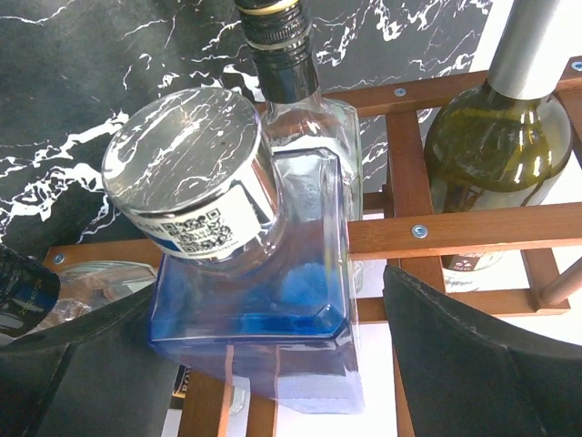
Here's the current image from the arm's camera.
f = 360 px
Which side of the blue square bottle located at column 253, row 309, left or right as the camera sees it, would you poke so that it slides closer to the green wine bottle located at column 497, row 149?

left

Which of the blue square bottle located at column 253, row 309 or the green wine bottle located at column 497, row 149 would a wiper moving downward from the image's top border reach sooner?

the green wine bottle

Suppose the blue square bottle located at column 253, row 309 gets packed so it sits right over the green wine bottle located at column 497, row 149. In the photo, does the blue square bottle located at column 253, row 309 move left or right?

right

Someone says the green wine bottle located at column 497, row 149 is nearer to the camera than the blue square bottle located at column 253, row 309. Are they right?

no

